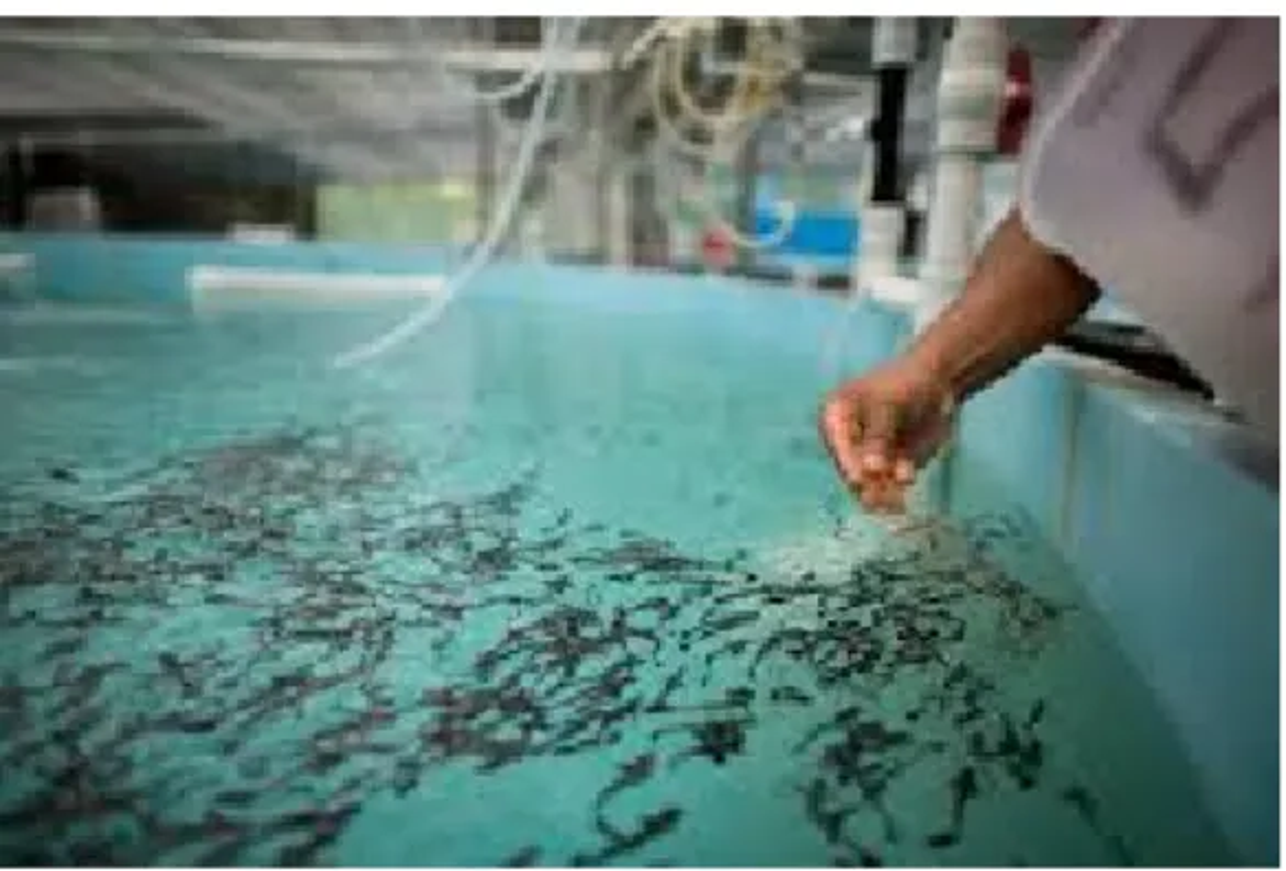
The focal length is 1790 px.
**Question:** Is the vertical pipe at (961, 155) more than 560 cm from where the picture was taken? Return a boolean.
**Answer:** false

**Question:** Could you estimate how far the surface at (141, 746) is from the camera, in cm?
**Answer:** The depth is 138.4 cm.

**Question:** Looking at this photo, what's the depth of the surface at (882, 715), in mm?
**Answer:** The depth is 1461 mm.

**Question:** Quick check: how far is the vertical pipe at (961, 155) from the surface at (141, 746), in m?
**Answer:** I'd say 1.471 m.

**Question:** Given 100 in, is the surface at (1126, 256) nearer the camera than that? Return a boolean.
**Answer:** true

